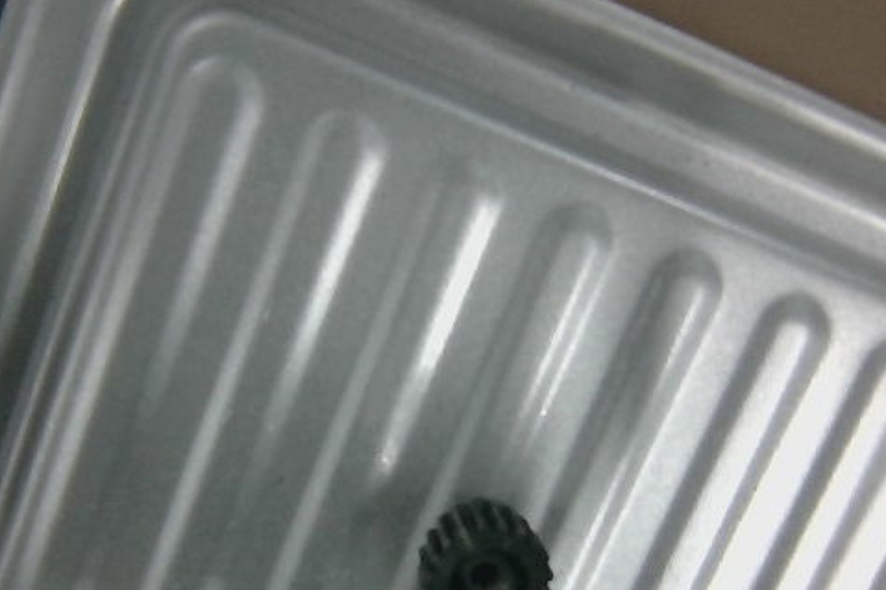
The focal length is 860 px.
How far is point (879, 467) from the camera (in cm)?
15.2
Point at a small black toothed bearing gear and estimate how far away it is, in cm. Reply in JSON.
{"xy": [485, 574], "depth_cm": 14.5}
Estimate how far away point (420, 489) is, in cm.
14.8
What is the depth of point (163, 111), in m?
0.135
